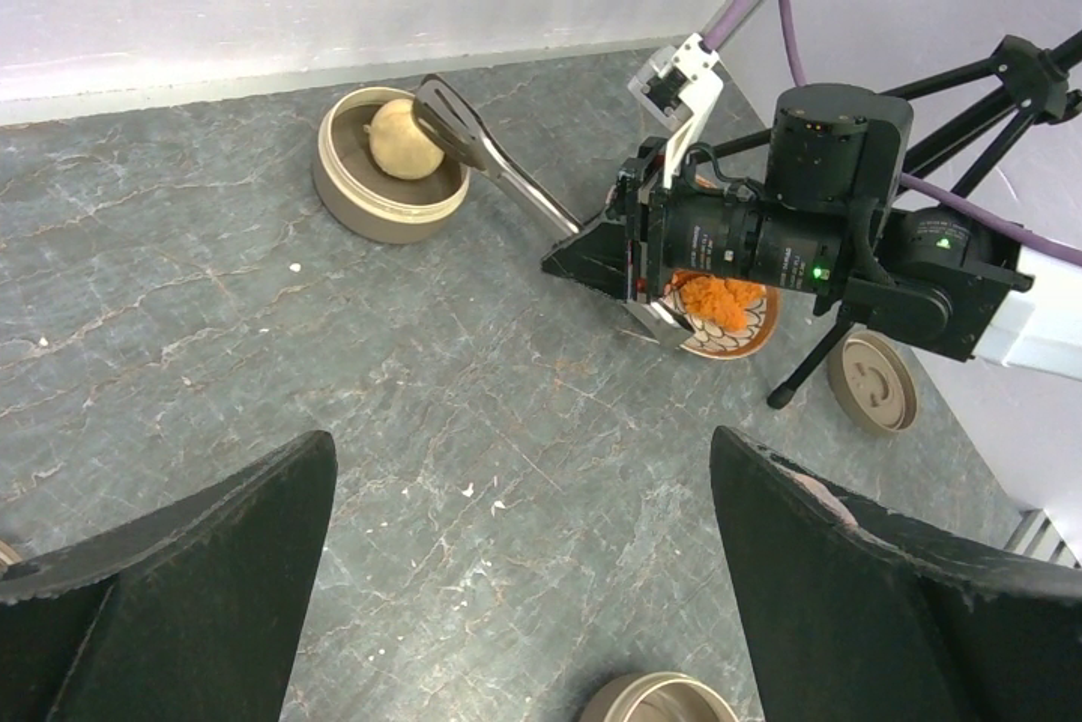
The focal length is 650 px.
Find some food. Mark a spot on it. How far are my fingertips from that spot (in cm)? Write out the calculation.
Where the fingertips would meet: pixel (520, 444), depth ≈ 14.9 cm
Food: pixel (404, 151), depth ≈ 49.8 cm
Ahead = object depth − fingertip depth = 49.8 − 14.9 = 34.9 cm
Right of the fingertips ≈ -9.3 cm
Down from the fingertips ≈ -18.1 cm
Total distance = √(ahead² + right² + down²) = √(34.9² + (-9.3)² + (-18.1)²) = 40.4 cm
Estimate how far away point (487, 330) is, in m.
0.522
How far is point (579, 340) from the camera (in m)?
0.559
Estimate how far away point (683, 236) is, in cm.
41.7
